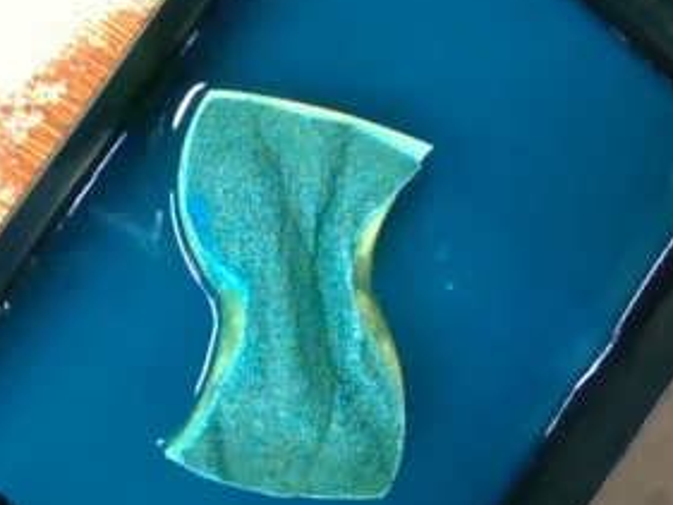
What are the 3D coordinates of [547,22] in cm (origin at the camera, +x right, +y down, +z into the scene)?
(6.9, -7.5, 25.0)

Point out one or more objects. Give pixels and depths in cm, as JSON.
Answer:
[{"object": "blue tray", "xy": [559, 190], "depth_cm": 25.8}]

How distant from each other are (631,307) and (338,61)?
0.131 m

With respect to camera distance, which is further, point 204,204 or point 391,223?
point 391,223

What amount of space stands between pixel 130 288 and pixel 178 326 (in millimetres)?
18

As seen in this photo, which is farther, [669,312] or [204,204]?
[669,312]

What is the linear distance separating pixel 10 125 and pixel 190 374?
0.090 m

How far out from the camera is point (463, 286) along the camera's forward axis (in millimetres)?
257

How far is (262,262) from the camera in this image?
0.720 ft

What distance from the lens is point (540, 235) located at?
25.9 cm

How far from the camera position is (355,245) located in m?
0.221

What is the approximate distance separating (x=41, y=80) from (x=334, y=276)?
4.09 inches

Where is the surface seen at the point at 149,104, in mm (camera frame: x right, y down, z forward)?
(-55, -44, 238)

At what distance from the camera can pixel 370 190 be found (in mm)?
219

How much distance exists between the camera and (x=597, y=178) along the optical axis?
259 millimetres

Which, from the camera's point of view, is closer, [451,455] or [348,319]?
[348,319]

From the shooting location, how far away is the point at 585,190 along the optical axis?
0.849 feet

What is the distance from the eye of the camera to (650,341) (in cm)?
25.2
